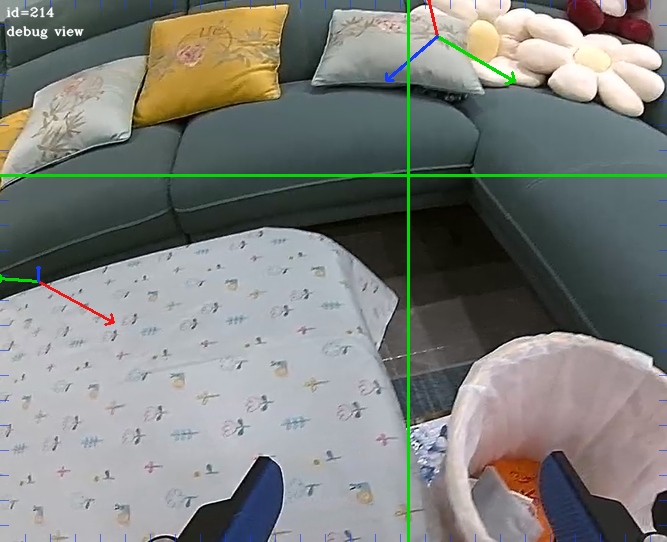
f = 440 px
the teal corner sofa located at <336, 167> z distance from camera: 91.5 centimetres.
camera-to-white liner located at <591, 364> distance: 34.7 centimetres.
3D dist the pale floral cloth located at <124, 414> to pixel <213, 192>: 61.1 centimetres.
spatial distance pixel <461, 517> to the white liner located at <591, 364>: 21.0 centimetres.
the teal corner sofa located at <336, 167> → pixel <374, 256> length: 34.8 centimetres.
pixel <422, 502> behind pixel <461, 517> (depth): 3.7 centimetres.
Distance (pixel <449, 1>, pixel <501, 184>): 80.9 centimetres.
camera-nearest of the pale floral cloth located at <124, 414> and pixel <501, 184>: The pale floral cloth located at <124, 414>.
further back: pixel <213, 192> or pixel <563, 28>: Pixel <563, 28>.
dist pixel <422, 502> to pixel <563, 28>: 153.4 centimetres.
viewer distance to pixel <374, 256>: 118.9 centimetres.
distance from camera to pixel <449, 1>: 120.4 centimetres.
